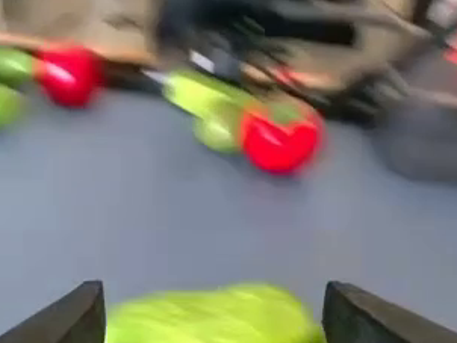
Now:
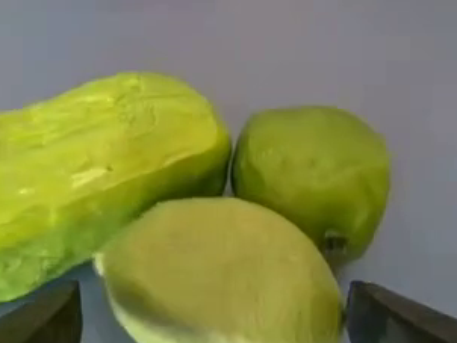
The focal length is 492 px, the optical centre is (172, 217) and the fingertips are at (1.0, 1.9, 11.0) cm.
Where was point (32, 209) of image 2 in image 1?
out of view
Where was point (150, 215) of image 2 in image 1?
out of view
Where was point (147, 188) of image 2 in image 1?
out of view
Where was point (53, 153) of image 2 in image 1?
[224, 323]
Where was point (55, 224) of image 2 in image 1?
out of view
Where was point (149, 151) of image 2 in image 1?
[274, 332]
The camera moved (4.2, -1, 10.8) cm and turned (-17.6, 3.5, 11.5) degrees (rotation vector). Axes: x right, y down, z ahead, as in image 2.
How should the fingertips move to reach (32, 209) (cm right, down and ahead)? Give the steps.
Same point in image 1: out of view, so can't triangulate
Depth by eye ≈ 11.7 cm
Right of the camera = (x - centre x) * depth / focal length = (32 - 172) * 11.7 / 492 = -3.3 cm
Down from the camera = (y - centre y) * depth / focal length = (209 - 217) * 11.7 / 492 = -0.2 cm
From the fingertips = (right, down, depth) - fingertips = (-3.3, -0.2, 11.7) - (1.0, 1.9, 11.0) = (-4.3, -2.1, 0.7) cm
Is that point where the fingertips would close? maybe
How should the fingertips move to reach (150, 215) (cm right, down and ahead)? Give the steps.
Same point in image 1: out of view, so can't triangulate
Depth by eye ≈ 12.1 cm
Right of the camera = (x - centre x) * depth / focal length = (150 - 172) * 12.1 / 492 = -0.5 cm
Down from the camera = (y - centre y) * depth / focal length = (215 - 217) * 12.1 / 492 = 0.0 cm
From the fingertips = (right, down, depth) - fingertips = (-0.5, 0.0, 12.1) - (1.0, 1.9, 11.0) = (-1.5, -1.9, 1.1) cm
Is that point where the fingertips would close? no
